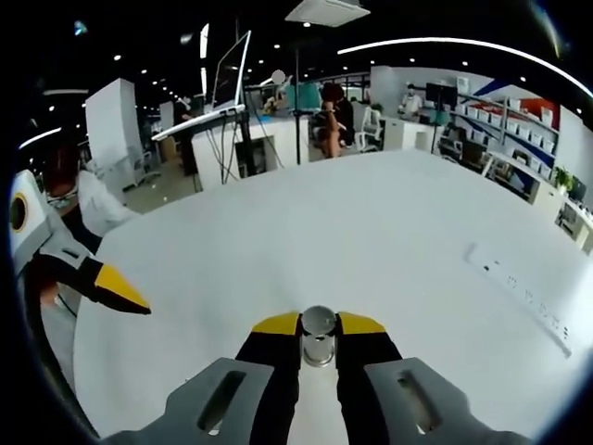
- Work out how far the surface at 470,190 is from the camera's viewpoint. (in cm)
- 40.0 centimetres
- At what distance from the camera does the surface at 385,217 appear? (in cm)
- 29.1 centimetres
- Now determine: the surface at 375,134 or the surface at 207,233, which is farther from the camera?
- the surface at 375,134
